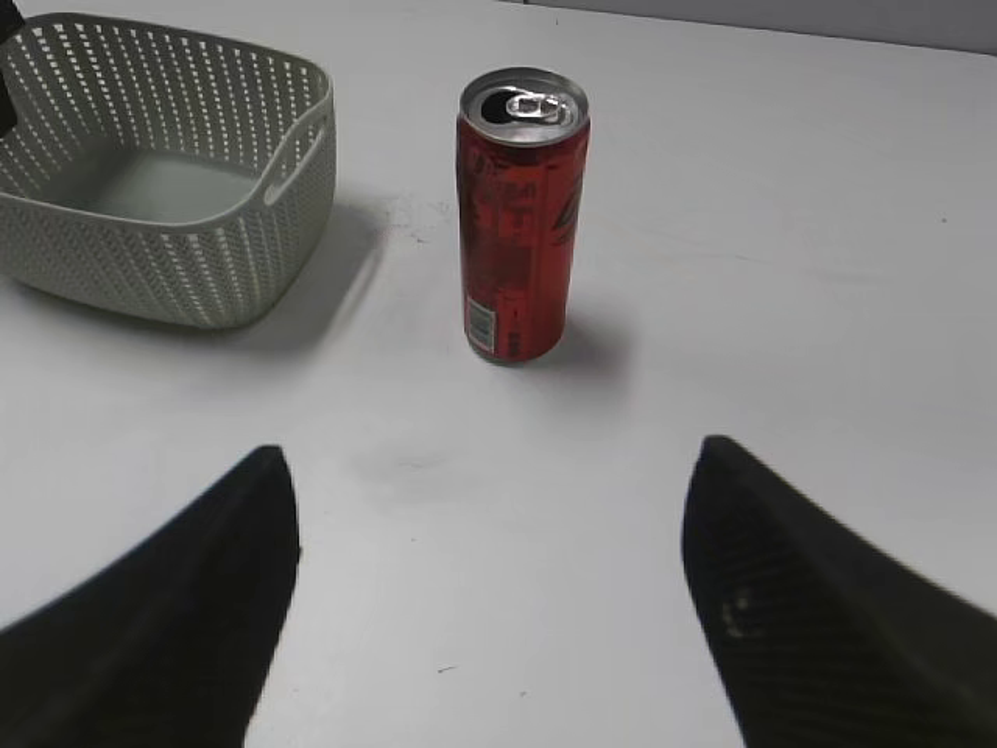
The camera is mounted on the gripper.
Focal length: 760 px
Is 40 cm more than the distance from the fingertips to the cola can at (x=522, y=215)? yep
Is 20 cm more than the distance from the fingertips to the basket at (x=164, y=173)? nope
